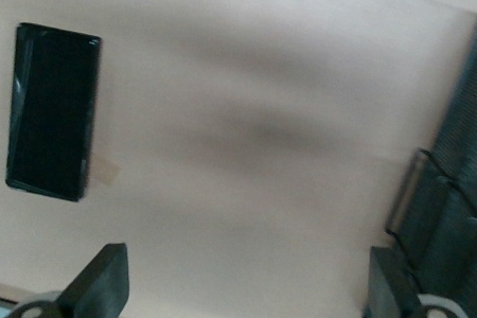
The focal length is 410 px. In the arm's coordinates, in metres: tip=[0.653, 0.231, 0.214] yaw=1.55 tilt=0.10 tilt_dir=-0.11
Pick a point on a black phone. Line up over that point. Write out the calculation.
Black phone: pixel (52, 112)
Going straight down, the gripper lands at: (267, 119)
Error right in the image ≈ -0.191 m
Error up in the image ≈ 0.012 m
Image right, in the arm's axes = (cos(yaw), sin(yaw)) = (cos(1.55), sin(1.55)) = (0.021, 1.000)
Image up, in the arm's axes = (-sin(yaw), cos(yaw)) = (-1.000, 0.021)
Move = error right × image right + error up × image up = -0.191 × (0.021, 1.000) + 0.012 × (-1.000, 0.021) = (-0.016, -0.191) m
New position = tip + move = (0.653, 0.231) + (-0.016, -0.191) = (0.637, 0.040) m
Distance to move = √((-0.016)² + (-0.191)²) = 0.192 m
Lined up before moving (within 0.02 m)? 0.192 ≥ 0.02, so no
